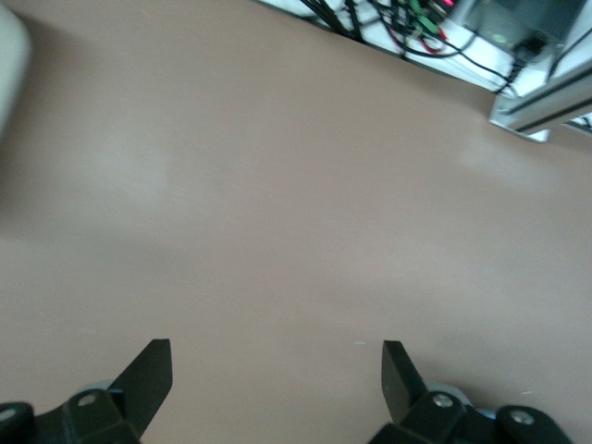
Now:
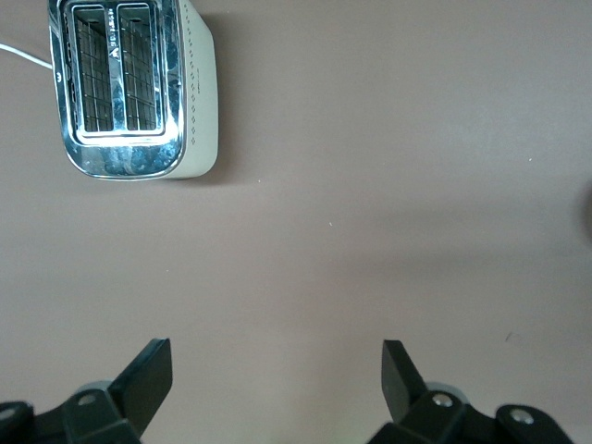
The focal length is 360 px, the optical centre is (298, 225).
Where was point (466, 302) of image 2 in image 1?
out of view
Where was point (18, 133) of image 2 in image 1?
out of view
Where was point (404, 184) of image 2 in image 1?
[201, 317]
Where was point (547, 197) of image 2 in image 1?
[368, 396]
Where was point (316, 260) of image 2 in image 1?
[50, 374]
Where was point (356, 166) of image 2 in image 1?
[150, 271]
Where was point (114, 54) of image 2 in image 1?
out of view
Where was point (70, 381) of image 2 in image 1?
out of view
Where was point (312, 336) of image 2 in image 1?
out of view
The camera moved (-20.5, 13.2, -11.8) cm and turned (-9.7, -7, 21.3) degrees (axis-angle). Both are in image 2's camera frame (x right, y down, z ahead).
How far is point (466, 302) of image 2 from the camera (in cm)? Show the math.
Match in image 1: out of view, so can't triangulate
Depth by eye ~ 61.6 cm
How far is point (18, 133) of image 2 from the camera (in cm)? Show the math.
Match in image 1: out of view, so can't triangulate
Depth by eye ~ 59.9 cm
